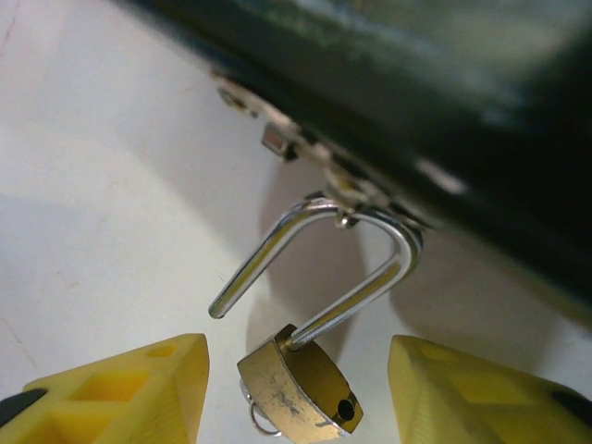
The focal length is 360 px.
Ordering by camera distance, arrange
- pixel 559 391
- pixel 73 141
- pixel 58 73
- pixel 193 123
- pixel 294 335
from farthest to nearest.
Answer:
pixel 58 73 → pixel 73 141 → pixel 193 123 → pixel 294 335 → pixel 559 391

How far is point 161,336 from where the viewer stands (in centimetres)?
14.8

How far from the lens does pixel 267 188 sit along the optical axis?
0.13 metres

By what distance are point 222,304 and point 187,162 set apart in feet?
0.29

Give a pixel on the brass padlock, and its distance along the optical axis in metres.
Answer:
(297, 389), 0.090 metres

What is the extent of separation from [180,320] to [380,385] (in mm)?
82

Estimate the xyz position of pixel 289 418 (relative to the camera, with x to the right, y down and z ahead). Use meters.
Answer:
(-0.001, 0.053, 0.097)

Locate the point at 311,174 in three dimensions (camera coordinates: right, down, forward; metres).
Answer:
(0.006, -0.016, 0.123)

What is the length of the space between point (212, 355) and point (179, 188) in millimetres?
70

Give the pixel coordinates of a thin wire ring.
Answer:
(259, 426)

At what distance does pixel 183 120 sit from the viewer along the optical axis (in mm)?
161

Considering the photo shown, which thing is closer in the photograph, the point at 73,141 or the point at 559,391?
the point at 559,391

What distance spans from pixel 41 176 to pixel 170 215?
0.12 metres

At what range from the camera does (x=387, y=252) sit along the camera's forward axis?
106mm

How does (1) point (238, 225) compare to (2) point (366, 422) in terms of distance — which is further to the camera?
(1) point (238, 225)

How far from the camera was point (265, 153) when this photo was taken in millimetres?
135

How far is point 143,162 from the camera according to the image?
17.1 centimetres

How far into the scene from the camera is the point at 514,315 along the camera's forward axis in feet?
0.29

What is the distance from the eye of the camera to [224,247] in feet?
0.45
